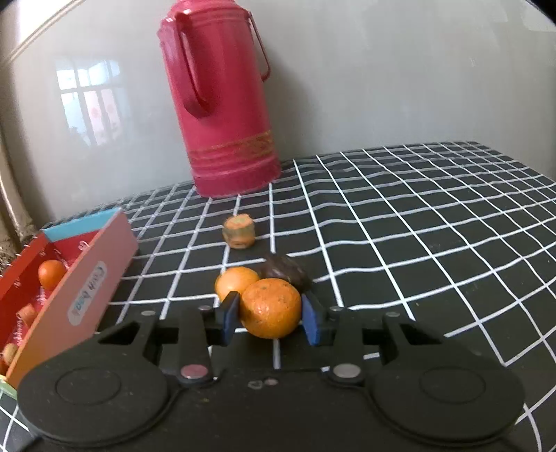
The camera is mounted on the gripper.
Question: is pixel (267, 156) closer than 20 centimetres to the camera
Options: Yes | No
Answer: No

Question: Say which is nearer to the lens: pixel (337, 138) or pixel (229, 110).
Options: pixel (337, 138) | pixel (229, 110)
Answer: pixel (229, 110)

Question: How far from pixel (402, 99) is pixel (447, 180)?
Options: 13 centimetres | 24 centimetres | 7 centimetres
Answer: 24 centimetres

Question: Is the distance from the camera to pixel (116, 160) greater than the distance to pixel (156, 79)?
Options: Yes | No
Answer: Yes

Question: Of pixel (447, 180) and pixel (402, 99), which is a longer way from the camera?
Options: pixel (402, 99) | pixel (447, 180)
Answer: pixel (402, 99)

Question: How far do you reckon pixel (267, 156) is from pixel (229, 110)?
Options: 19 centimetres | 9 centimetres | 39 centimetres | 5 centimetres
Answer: 9 centimetres

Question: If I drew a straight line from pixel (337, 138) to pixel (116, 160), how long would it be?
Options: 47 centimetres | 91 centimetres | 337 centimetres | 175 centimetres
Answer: 47 centimetres

